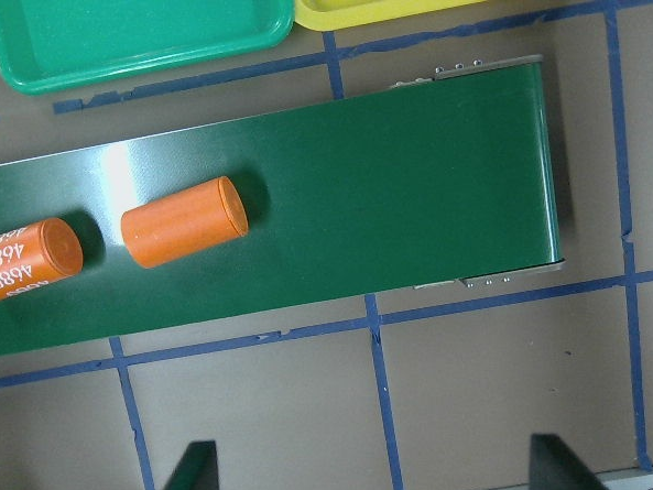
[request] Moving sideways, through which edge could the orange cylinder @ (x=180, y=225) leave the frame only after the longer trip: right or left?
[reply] right
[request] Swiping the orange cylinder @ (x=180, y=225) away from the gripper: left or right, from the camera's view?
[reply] left
